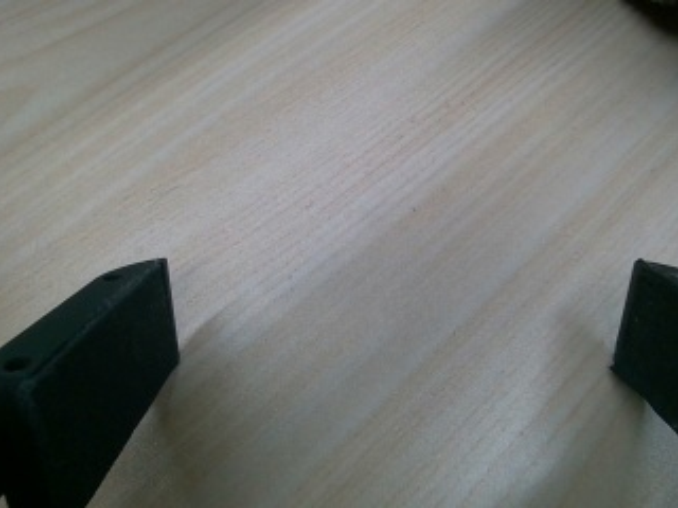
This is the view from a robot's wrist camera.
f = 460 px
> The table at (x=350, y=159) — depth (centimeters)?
12.2 centimeters
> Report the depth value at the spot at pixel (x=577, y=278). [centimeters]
10.5 centimeters
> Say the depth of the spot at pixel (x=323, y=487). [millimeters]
88 millimeters
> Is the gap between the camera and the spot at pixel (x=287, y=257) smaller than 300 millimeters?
yes
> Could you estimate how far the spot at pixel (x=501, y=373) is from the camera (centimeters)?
9.6 centimeters
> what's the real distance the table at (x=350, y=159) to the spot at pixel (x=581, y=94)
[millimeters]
70 millimeters
